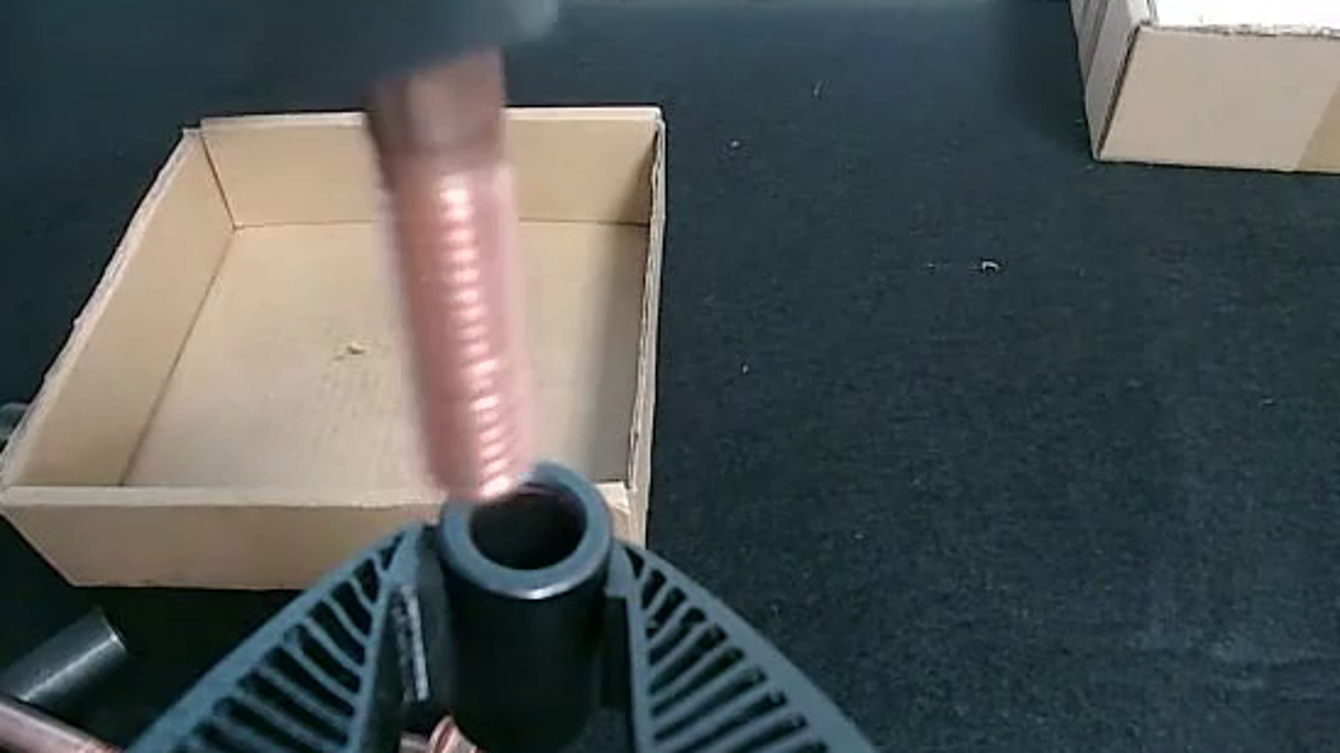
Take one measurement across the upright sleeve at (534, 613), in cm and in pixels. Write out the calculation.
Actual span ~ 1.8 cm
Edges: (448, 625), (606, 603)
Apparent span = sqrt((606 - 448)**2 + (625 - 603)**2) = 160 px
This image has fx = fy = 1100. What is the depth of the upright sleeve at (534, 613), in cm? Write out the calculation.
Depth = focal length * actual span / apparent span = 1100 * 1.8 / 160 = 12.4 cm
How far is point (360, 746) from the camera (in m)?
0.096
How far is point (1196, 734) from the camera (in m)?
0.236
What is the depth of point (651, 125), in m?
0.355
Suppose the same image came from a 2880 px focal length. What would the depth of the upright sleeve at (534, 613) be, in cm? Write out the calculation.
Depth = focal length * actual span / apparent span = 2880 * 1.8 / 160 = 32.4 cm
